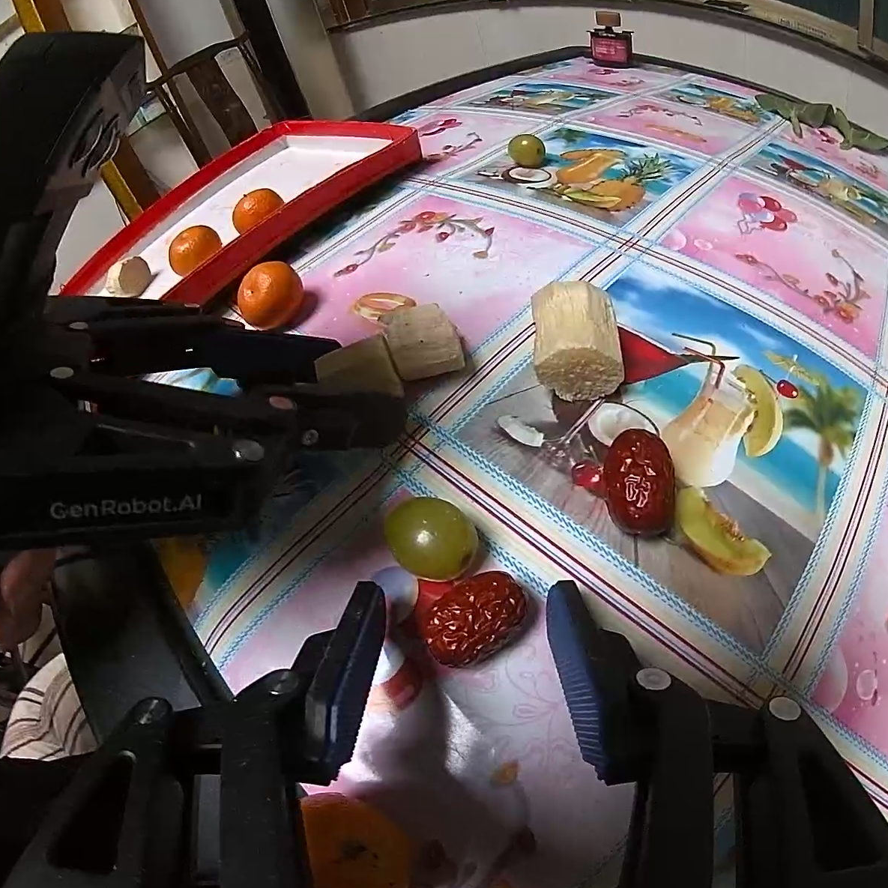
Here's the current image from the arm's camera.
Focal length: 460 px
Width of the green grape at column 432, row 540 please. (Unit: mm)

around 27 millimetres

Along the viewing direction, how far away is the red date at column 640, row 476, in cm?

around 12.4 centimetres

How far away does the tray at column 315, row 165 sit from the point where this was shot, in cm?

around 31.0 centimetres

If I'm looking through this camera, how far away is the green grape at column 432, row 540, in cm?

around 12.4 centimetres

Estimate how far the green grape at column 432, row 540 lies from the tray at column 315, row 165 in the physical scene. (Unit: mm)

around 355 millimetres

